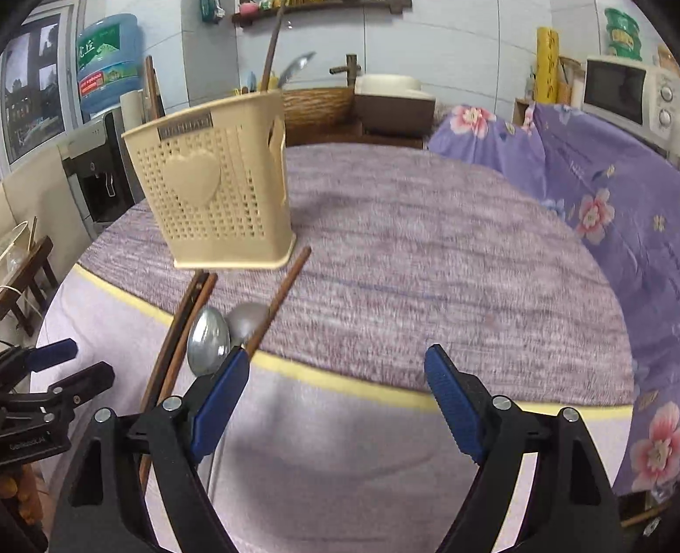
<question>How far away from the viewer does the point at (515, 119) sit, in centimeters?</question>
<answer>The camera is 87.1 centimeters from the point at (515, 119).</answer>
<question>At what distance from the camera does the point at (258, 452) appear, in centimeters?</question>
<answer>12.4 centimeters or so.</answer>
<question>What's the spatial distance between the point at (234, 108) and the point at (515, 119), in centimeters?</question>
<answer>They're about 127.8 centimeters apart.</answer>
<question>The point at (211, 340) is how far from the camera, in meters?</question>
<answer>0.166 meters from the camera.</answer>
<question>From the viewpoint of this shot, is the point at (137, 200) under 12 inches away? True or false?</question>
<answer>False.</answer>
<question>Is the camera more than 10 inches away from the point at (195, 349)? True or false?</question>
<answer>False.</answer>
